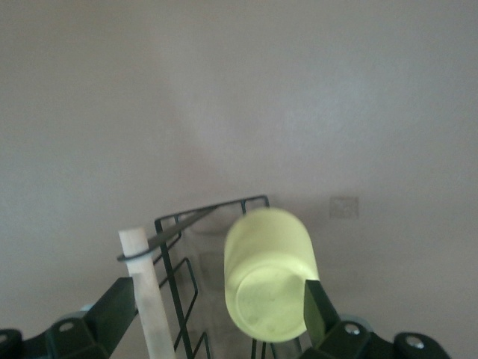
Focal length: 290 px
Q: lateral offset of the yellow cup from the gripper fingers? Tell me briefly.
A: Approximately 2.5 centimetres right.
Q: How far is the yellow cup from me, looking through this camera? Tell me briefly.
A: About 16.2 centimetres from the camera.
